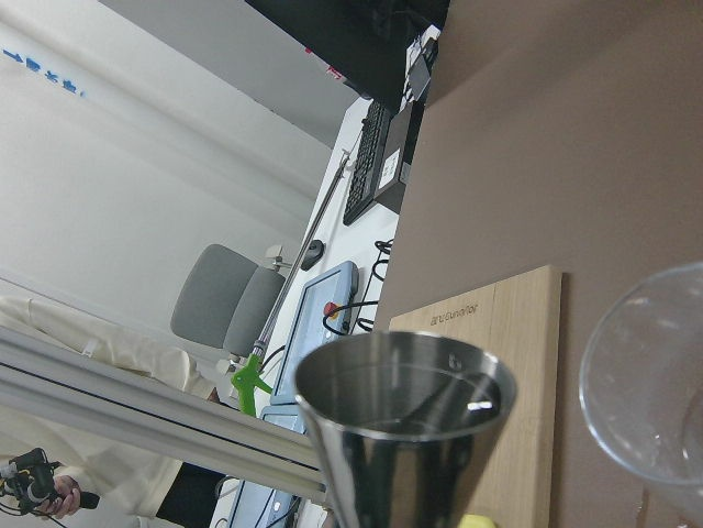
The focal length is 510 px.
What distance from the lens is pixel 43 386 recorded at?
460 mm

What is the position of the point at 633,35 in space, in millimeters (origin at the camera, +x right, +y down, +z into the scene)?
(285, -234, 516)

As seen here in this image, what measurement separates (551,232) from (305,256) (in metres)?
0.915

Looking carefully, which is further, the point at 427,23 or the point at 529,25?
the point at 427,23

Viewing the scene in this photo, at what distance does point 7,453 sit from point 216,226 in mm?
1724

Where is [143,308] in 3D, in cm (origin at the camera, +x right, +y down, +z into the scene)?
(-100.0, 19.9, 244.9)

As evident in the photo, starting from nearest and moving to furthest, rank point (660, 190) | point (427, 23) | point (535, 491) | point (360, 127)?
point (535, 491), point (660, 190), point (427, 23), point (360, 127)

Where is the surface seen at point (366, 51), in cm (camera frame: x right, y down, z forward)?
(2.6, -39.6, 93.8)

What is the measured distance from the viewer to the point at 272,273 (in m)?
2.299

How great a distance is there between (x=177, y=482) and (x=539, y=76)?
1224 millimetres

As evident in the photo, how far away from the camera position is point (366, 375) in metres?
0.221

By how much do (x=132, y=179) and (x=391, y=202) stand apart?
6.497 ft

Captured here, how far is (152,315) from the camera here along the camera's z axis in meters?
2.463

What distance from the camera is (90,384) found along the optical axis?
0.481 meters

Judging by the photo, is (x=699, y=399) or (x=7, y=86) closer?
(x=699, y=399)

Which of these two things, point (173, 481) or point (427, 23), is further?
point (173, 481)

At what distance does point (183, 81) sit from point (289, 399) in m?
1.791

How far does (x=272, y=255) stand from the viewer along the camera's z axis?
2.233 metres

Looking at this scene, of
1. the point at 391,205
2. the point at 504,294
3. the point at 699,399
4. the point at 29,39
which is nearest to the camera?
the point at 699,399

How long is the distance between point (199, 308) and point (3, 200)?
3.224ft

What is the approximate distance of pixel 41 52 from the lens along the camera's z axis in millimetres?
2226

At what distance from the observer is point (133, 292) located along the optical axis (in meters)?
2.442

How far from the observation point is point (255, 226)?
2877mm
